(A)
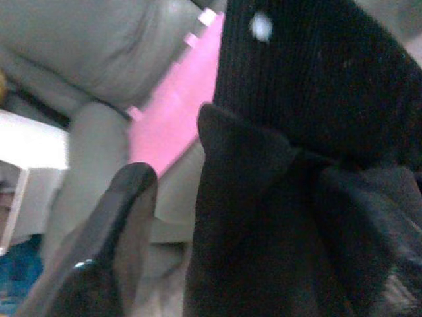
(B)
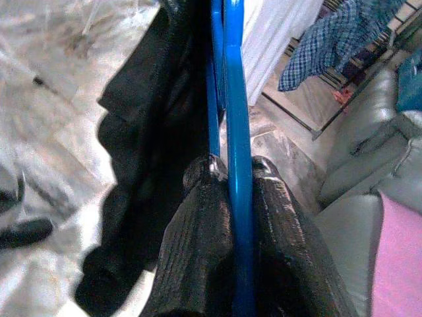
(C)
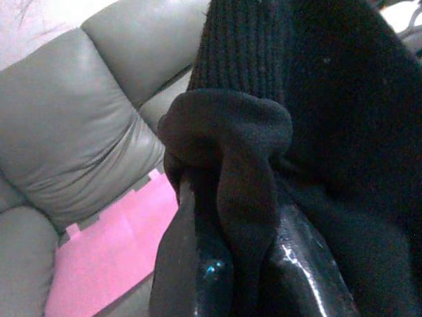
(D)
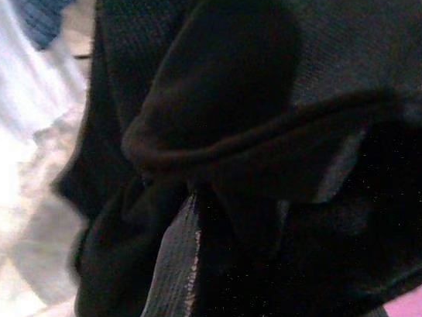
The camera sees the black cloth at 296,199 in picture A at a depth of 92 millimeters.
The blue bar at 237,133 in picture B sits 80 millimeters from the camera.
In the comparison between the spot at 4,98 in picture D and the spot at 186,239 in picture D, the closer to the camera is the spot at 186,239 in picture D.
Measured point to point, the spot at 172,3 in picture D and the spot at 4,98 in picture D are 998 millimeters apart.
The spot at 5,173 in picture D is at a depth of 936 millimeters.
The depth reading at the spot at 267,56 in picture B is 1057 millimeters.
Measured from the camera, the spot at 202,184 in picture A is 89 millimeters away.
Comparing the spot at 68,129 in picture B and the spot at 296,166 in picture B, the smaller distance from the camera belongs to the spot at 68,129 in picture B.
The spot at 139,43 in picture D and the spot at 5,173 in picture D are 1051 millimeters apart.
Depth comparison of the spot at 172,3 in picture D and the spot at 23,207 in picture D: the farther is the spot at 23,207 in picture D.
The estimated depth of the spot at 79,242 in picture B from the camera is 764 millimeters.
